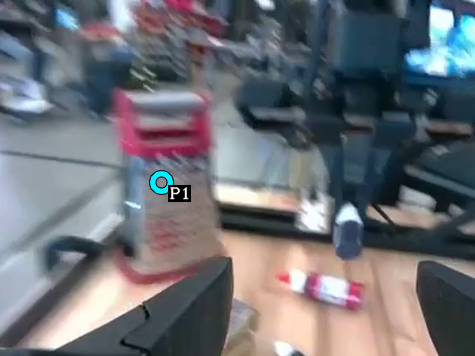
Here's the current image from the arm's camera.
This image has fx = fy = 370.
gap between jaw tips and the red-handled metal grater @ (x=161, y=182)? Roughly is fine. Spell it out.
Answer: sixteen inches
